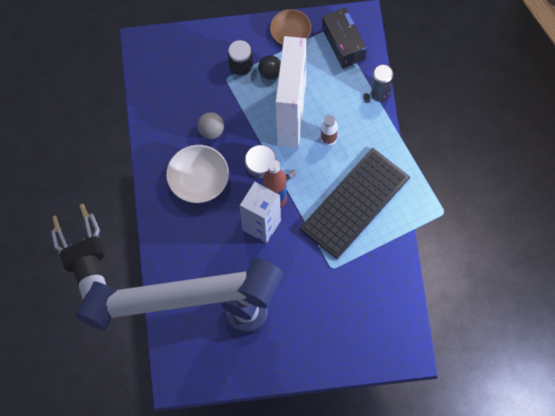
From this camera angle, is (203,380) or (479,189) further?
(479,189)

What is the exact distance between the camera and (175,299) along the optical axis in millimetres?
3856

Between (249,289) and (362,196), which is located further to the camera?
(362,196)

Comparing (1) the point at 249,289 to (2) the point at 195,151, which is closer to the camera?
(1) the point at 249,289

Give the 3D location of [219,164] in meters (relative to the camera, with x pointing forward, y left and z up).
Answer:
(4.301, 0.153, 0.116)

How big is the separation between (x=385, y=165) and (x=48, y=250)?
1299 mm

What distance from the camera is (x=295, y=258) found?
13.867 ft

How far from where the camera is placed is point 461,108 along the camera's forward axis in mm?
5224

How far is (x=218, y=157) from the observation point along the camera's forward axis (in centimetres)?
429.6

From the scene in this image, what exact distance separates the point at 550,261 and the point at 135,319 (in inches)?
51.11

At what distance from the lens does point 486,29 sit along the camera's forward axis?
5.322 metres

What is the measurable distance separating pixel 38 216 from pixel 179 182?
96.3 cm

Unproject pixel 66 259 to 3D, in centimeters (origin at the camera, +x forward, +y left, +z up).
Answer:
(396.8, 51.7, -12.6)

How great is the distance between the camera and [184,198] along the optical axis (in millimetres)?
4255

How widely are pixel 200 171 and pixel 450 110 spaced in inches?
47.48

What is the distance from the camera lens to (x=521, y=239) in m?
5.064

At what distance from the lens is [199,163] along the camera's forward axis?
4320mm
